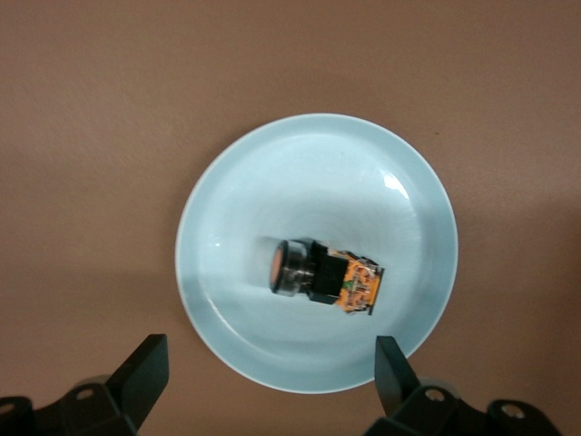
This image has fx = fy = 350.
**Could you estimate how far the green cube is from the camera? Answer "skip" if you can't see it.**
skip

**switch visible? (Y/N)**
Y

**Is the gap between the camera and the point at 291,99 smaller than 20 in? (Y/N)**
Y

